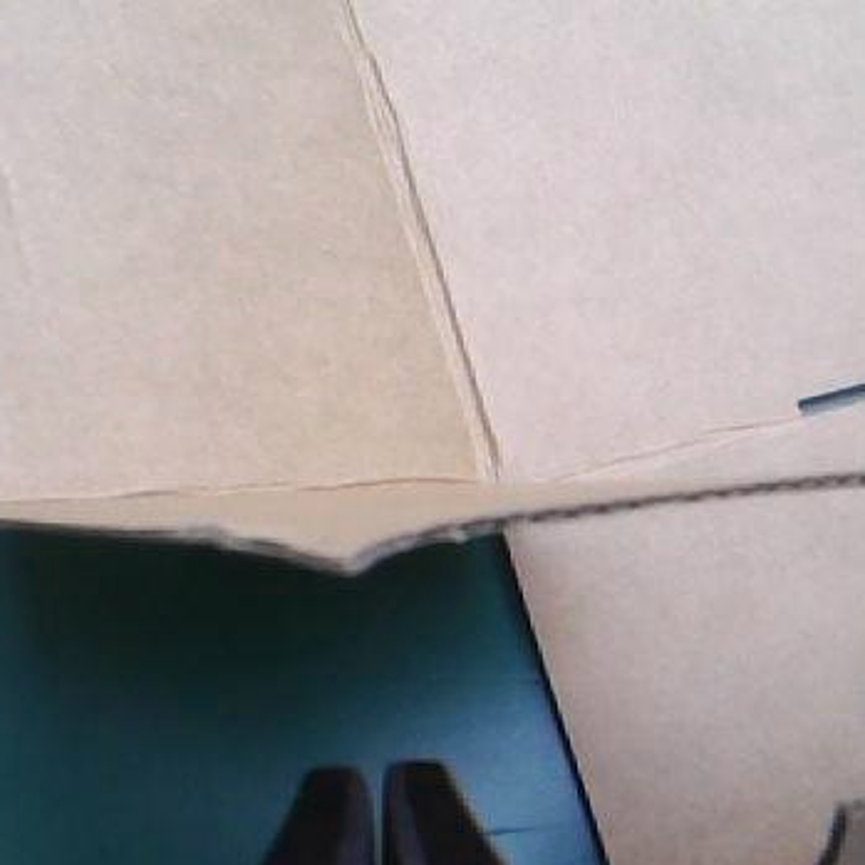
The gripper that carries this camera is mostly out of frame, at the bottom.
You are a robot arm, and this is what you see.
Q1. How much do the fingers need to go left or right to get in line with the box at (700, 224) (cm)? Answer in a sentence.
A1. The arm's lateral step to align the jaws with the box at (700, 224) is 6.3 centimeters right.

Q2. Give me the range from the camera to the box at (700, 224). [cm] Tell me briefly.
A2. The box at (700, 224) sits 23.4 centimeters from the camera.

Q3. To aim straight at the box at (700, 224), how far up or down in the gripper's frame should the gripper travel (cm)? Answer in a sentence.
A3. In the wrist camera image, the vertical offset of the box at (700, 224) from the gripper's pointing line is 4.4 centimeters up.

